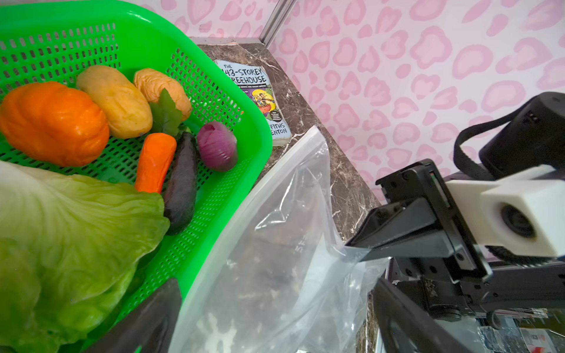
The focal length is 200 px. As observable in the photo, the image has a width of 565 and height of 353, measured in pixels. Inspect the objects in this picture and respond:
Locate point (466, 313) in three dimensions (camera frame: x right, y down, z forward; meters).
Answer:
(0.359, 0.240, 0.369)

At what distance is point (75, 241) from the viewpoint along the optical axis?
0.14 metres

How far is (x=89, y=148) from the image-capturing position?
204 mm

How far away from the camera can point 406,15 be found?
50.2 centimetres

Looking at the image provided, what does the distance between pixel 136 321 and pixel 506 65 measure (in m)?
0.76

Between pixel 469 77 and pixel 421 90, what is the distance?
0.10 m

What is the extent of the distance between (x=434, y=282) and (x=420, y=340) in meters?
0.49

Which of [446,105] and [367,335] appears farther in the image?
[446,105]

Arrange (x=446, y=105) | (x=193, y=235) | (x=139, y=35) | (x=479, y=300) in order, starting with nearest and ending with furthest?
(x=193, y=235) → (x=139, y=35) → (x=479, y=300) → (x=446, y=105)

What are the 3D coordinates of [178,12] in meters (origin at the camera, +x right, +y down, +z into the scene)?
(-0.198, -0.315, 0.405)

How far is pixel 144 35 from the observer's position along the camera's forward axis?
0.28 meters

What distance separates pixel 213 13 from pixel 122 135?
1.267 feet

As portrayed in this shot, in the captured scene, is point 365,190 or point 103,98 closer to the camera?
point 103,98

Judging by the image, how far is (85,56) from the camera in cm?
23.9

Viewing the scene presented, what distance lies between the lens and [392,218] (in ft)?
0.55

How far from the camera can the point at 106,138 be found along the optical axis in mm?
226

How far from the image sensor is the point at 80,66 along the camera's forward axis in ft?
0.79

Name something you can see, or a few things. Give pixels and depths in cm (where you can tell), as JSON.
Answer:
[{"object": "carrot", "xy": [154, 162], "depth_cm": 25.2}, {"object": "zipper", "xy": [259, 189]}, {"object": "pumpkin", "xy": [51, 122], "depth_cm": 17.8}, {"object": "cabbage", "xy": [76, 229], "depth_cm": 14.3}]
